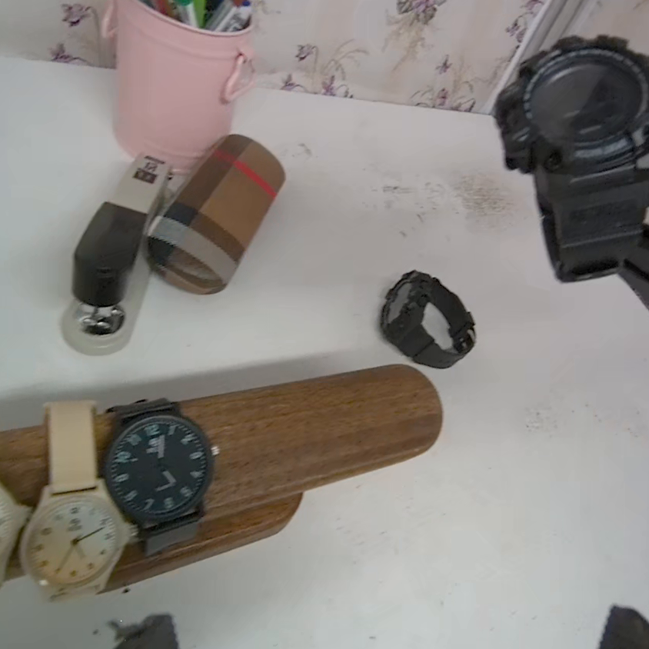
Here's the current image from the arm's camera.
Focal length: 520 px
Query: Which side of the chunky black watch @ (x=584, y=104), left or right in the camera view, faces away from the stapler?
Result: right
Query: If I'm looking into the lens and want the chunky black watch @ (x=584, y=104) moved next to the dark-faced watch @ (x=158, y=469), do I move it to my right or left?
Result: right
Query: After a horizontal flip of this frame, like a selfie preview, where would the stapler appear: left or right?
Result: right
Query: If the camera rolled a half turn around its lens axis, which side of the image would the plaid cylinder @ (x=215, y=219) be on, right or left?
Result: right
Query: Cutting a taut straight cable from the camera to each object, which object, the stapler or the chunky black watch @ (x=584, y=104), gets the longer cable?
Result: the stapler
